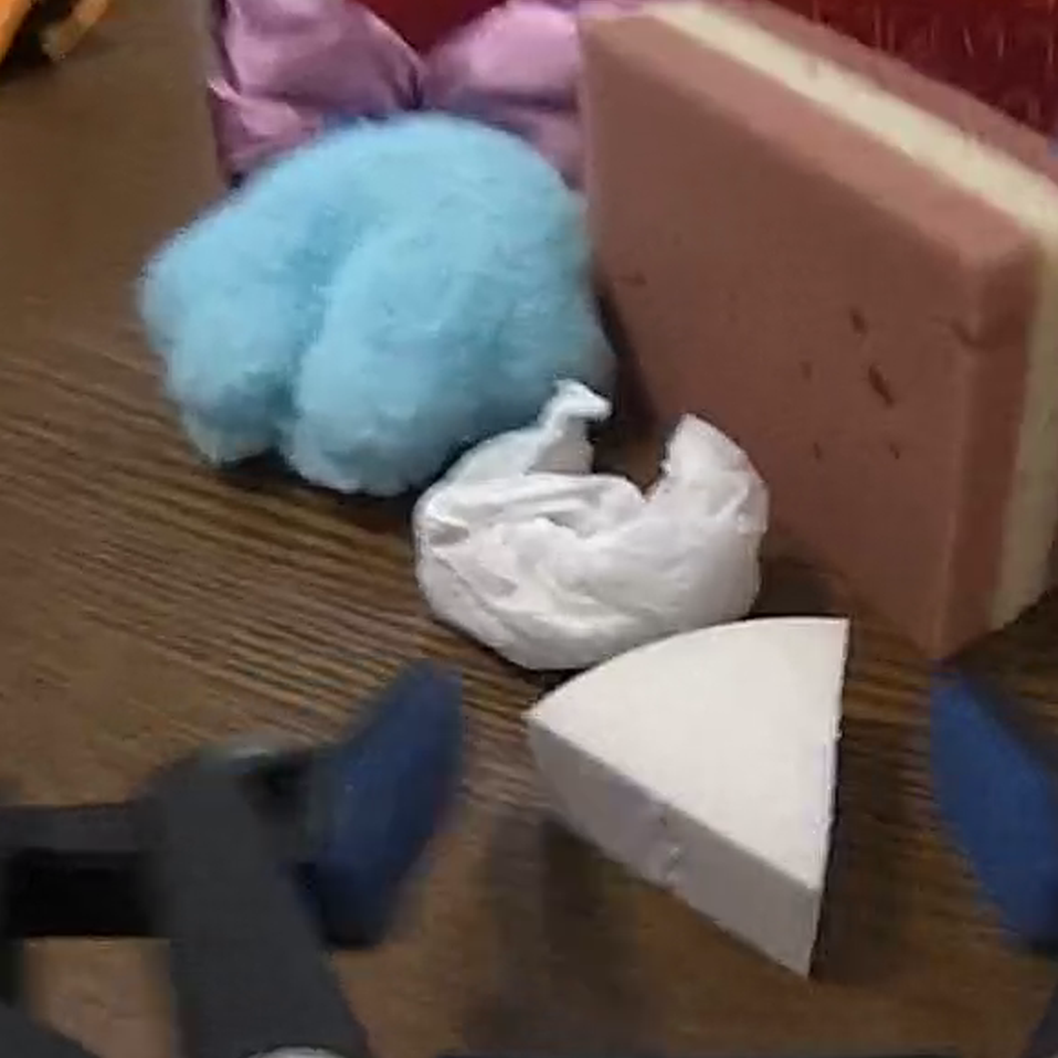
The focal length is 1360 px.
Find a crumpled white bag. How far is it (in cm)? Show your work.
Position in the image: (589, 541)
Endpoints: (416, 578), (756, 469)
Apparent span = sqrt((756 - 416)**2 + (578 - 469)**2) = 357 px
Physical span ~ 5.3 cm
Depth = focal length * physical span / apparent span = 1360 * 5.3 / 357 = 20.2 cm
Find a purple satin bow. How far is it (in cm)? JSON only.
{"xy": [370, 74], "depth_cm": 28.6}
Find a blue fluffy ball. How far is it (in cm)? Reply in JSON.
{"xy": [379, 320], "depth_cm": 22.5}
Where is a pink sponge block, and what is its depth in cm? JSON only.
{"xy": [826, 329], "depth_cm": 19.2}
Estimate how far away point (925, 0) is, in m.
0.285
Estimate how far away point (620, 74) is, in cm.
21.9
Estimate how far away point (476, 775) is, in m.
0.182
